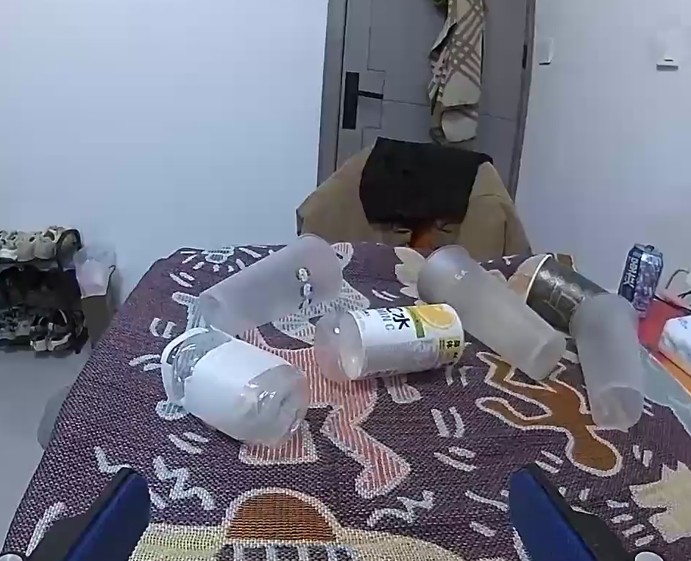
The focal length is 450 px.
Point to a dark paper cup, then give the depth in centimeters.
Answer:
(556, 292), 53.0 centimeters

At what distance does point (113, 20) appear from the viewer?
1.438m

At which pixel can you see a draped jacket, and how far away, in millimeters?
(424, 196), 1118 millimeters

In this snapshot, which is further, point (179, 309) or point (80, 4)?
point (80, 4)

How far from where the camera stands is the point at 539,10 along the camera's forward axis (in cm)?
162.2

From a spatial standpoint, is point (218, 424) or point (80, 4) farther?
point (80, 4)

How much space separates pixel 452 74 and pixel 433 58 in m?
0.150

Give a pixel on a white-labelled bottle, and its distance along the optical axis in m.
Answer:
(240, 387), 0.296 m

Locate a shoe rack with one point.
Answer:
[23, 292]

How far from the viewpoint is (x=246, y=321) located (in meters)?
0.473

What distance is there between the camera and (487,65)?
1734 millimetres

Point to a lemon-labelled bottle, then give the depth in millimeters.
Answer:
(394, 340), 392 millimeters

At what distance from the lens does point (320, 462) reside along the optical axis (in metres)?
0.309

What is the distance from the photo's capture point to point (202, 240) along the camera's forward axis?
1.857 metres

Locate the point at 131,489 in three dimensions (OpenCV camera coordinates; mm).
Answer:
(-52, 49, 92)

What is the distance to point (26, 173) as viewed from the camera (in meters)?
1.581

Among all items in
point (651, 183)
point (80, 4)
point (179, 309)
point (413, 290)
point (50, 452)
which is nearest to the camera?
point (50, 452)

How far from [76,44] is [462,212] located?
5.379ft

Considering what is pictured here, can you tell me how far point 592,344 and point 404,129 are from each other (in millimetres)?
1539

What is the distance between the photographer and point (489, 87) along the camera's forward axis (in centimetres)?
177.3

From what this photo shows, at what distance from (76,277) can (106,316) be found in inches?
8.45

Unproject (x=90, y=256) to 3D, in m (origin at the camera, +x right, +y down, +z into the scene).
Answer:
(-1.093, -0.133, 1.740)
